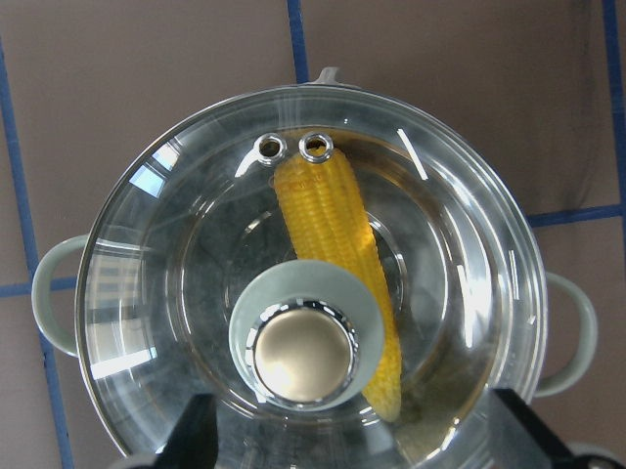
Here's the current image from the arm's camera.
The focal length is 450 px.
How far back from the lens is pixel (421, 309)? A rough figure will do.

That's 31 cm.

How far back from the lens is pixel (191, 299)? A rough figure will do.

That's 30 cm.

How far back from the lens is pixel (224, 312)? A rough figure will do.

That's 32 cm.

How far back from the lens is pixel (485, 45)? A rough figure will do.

That's 36 cm.

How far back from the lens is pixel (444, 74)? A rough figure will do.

That's 36 cm.

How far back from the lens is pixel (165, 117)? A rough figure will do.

That's 37 cm.

